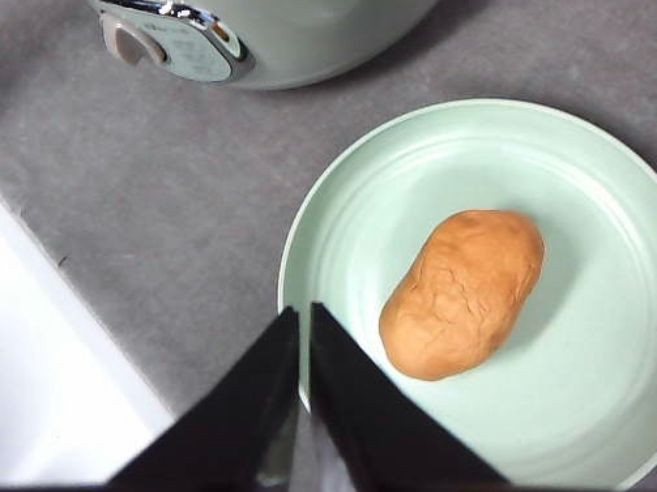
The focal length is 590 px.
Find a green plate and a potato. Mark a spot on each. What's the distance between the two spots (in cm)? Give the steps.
Green plate: at (588, 394), depth ≈ 27.7 cm
Potato: at (452, 309), depth ≈ 25.7 cm
Offset in the image plane ≈ 8.1 cm
Depth offset = 27.7 - 25.7 = 2.0 cm
Straight-line distance = √(offset in the image plane² + depth offset²) = √(8.1² + 2.0²) = 8.3 cm
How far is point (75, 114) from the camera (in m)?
0.43
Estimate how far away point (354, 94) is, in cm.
36.6
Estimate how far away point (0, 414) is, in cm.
38.2
